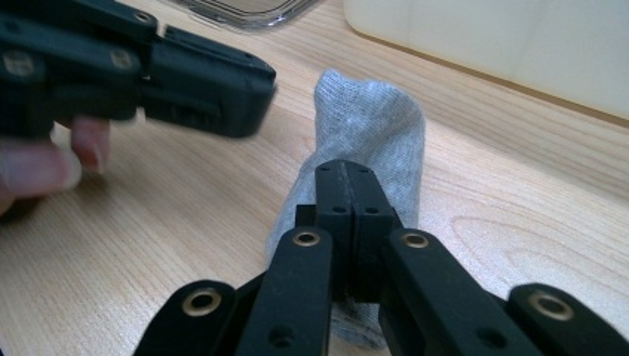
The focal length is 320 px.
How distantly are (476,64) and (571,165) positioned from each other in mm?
65

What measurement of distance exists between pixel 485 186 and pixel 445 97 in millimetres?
55

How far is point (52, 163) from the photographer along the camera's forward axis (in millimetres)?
105

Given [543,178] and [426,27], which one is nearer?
[543,178]

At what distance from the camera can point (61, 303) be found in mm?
122

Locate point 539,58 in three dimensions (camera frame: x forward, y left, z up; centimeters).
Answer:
(14.0, -9.9, 5.3)

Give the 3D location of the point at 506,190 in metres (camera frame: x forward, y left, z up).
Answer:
(0.129, -0.078, -0.005)

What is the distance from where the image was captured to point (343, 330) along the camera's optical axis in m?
0.091

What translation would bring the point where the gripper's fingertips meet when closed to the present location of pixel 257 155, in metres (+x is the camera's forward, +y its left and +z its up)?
(0.043, 0.036, 0.020)

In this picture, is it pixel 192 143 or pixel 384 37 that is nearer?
pixel 192 143

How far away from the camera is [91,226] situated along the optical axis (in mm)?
140

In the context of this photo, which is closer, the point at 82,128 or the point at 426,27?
the point at 82,128

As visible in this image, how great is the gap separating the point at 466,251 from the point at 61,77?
139 mm

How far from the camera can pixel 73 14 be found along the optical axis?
96 mm

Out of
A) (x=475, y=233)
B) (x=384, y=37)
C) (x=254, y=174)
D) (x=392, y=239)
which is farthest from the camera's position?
(x=384, y=37)

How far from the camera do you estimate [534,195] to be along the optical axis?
4.99 inches

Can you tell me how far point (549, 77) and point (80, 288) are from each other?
216 millimetres

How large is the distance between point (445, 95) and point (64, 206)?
19.2cm

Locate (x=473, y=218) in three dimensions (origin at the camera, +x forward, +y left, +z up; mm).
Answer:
(124, -62, -15)

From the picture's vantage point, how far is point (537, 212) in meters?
0.122

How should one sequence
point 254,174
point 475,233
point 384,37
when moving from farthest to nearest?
point 384,37 → point 254,174 → point 475,233

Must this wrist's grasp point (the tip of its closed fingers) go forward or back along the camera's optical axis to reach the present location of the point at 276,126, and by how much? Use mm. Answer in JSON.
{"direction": "forward", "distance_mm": 52}

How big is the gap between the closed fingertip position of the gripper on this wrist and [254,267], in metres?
0.042

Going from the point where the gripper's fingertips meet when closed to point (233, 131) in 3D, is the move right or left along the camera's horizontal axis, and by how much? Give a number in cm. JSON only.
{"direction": "left", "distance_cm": 3.8}

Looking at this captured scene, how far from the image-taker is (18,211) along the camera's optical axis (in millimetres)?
148

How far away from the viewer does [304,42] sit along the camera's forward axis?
20.5 cm

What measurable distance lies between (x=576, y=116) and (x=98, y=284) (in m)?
0.217
